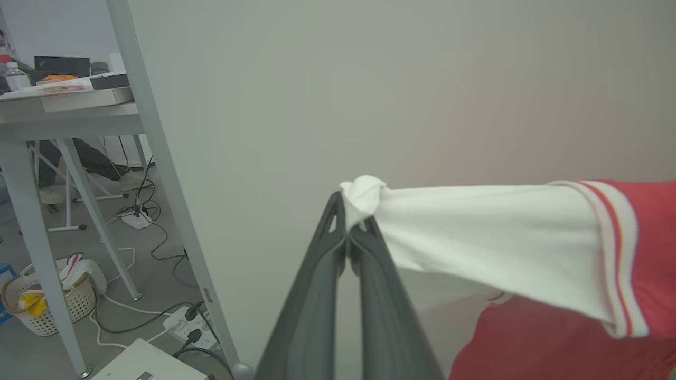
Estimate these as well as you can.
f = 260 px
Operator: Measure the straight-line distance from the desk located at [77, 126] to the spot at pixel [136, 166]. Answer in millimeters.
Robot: 1660 millimeters.
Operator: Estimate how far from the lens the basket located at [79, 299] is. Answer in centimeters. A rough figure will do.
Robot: 79 centimeters.
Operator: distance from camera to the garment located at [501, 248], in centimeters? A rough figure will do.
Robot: 14 centimeters.
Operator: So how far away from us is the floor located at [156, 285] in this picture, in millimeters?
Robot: 949 millimeters.
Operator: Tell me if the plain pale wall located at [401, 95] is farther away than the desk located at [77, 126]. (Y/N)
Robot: N.
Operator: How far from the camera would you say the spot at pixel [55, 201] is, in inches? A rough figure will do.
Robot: 56 inches.
